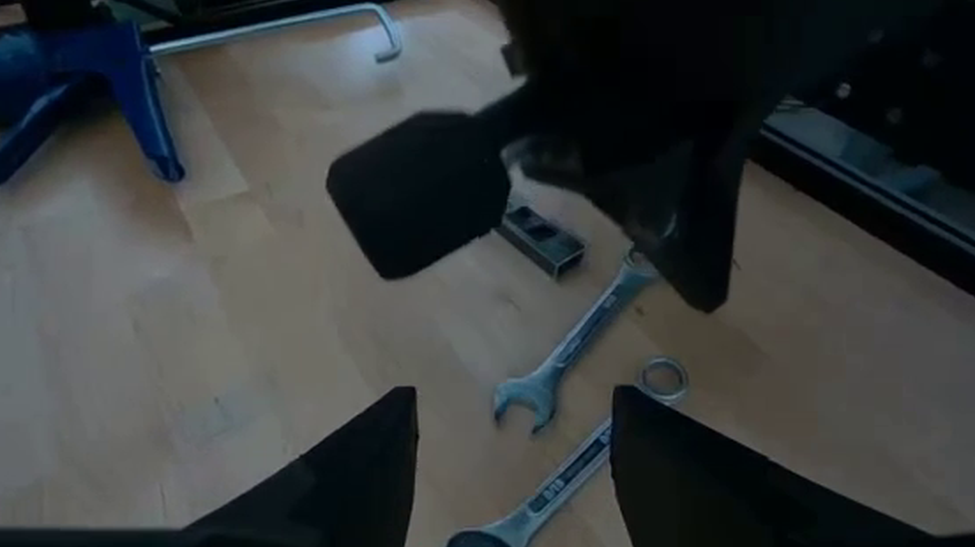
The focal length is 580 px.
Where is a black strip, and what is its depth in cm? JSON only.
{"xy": [876, 209], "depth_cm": 33.5}
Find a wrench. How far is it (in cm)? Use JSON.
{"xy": [530, 390], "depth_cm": 26.4}
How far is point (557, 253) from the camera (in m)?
0.312
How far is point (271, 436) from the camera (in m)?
0.248
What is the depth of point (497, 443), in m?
0.247
